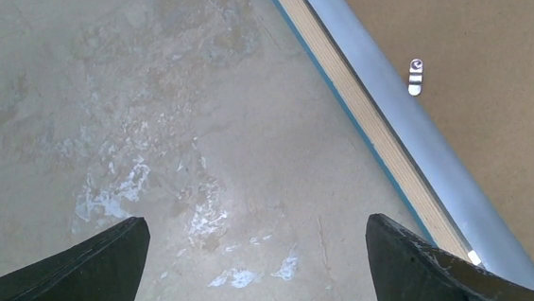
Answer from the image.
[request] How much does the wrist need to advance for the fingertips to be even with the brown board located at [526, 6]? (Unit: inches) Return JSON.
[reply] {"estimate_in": 6.6}
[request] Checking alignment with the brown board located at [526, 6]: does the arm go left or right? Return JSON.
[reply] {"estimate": "right"}
